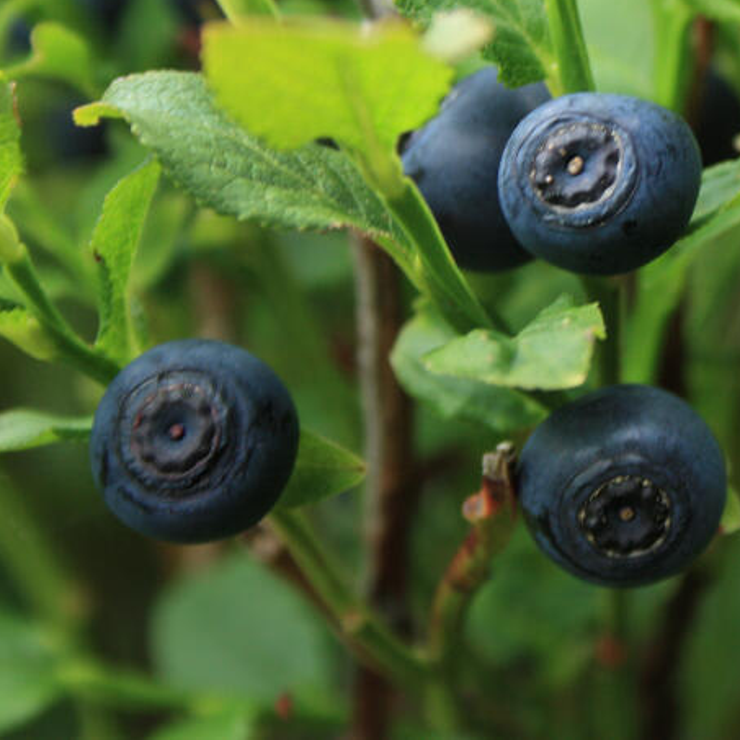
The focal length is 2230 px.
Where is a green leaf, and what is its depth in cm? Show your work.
Location: (242, 159)
Opposite edges: (108, 95), (405, 245)
Size in the image = sqrt((405 - 108)^2 + (245 - 95)^2) = 333 px
Physical size ≈ 1.1 cm
Depth = focal length * physical size / size in the image = 2230 * 1.1 / 333 = 7.4 cm
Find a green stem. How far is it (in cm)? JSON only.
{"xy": [348, 605], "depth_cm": 8.9}
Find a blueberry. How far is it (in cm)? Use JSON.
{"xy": [193, 441], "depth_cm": 7.6}
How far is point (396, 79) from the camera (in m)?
0.069
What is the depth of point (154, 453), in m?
0.077
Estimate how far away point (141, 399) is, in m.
0.077
